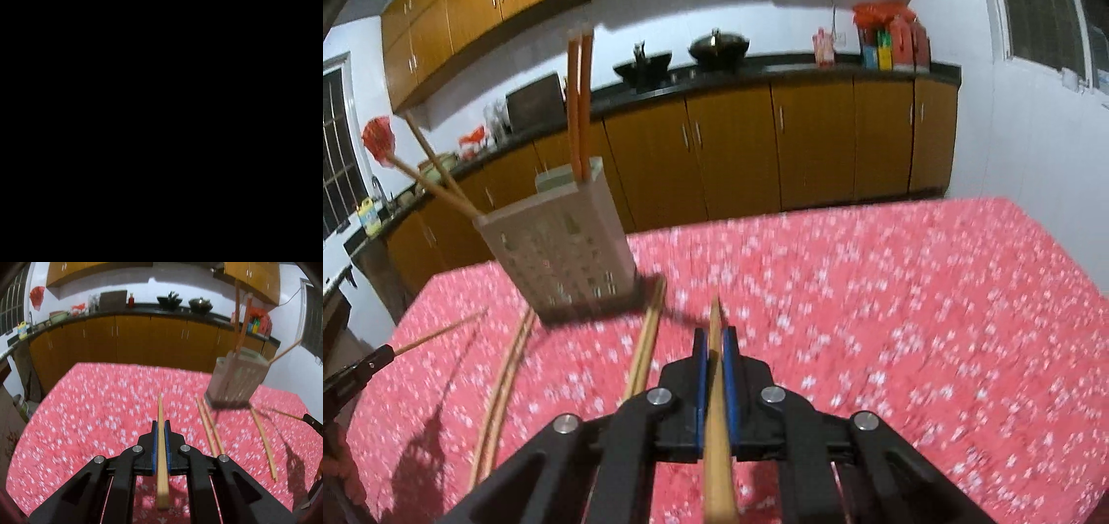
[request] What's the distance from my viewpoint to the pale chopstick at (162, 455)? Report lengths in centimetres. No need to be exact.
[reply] 8
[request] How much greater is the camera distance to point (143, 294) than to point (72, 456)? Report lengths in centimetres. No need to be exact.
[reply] 119
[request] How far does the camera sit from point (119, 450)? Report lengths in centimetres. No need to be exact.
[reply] 18
